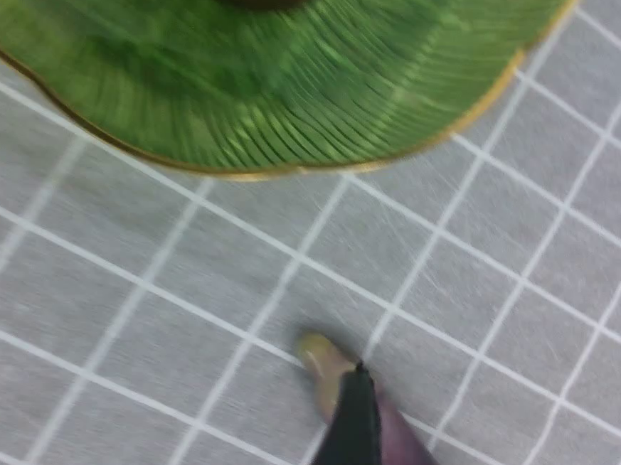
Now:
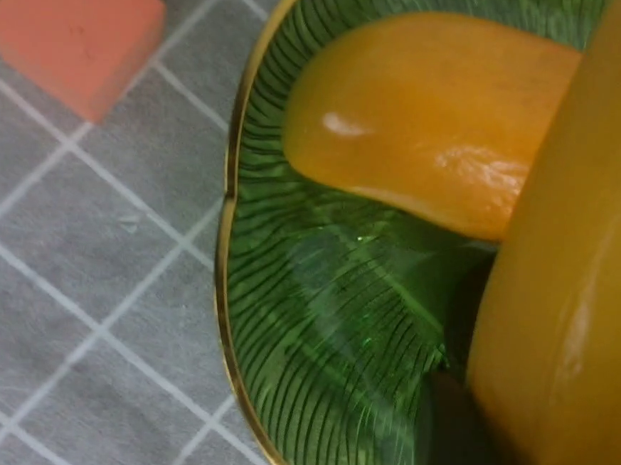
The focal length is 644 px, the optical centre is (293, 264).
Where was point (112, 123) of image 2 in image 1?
out of view
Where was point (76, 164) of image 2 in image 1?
out of view
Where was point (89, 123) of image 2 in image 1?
out of view
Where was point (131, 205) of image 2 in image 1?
out of view
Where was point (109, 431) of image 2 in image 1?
out of view
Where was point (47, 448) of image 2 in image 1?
out of view
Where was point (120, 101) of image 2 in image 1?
out of view
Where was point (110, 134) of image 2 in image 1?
out of view
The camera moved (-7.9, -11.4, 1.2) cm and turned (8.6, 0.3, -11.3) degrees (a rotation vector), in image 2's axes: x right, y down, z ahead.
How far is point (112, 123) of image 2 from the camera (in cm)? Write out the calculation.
Match in image 1: out of view, so can't triangulate
Estimated depth: about 21.7 cm
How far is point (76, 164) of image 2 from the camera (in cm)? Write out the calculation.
Match in image 1: out of view, so can't triangulate
Estimated depth: about 21.4 cm
